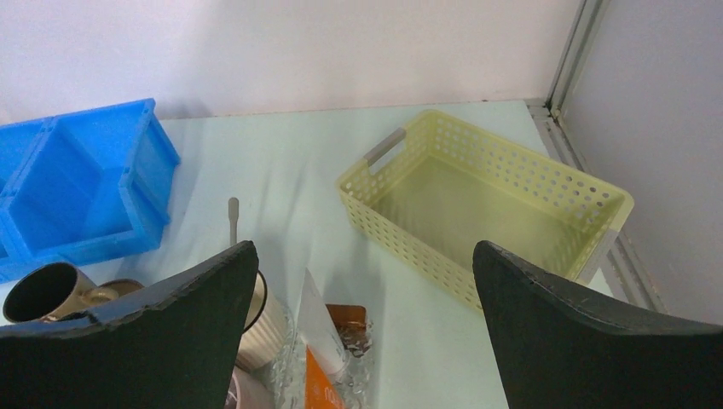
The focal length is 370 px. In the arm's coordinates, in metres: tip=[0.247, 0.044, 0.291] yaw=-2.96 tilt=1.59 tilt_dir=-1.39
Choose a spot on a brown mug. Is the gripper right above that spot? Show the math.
Brown mug: pixel (56, 291)
Going straight down, the gripper lands at: (395, 405)
Error right in the image ≈ -0.348 m
Error up in the image ≈ 0.094 m
Image right, in the arm's axes = (cos(yaw), sin(yaw)) = (cos(-2.96), sin(-2.96)) = (-0.984, -0.181)
Image up, in the arm's axes = (-sin(yaw), cos(yaw)) = (0.181, -0.984)
Move = error right · image right + error up · image up = -0.348 · (-0.984, -0.181) + 0.094 · (0.181, -0.984) = (0.359, -0.030) m
Goal = tip + move = (0.247, 0.044) + (0.359, -0.030) = (0.606, 0.014) m
Length of the move = √(0.359² + (-0.030)²) = 0.360 m
Lined up (within 0.02 m)? 0.360 ≥ 0.02, so no
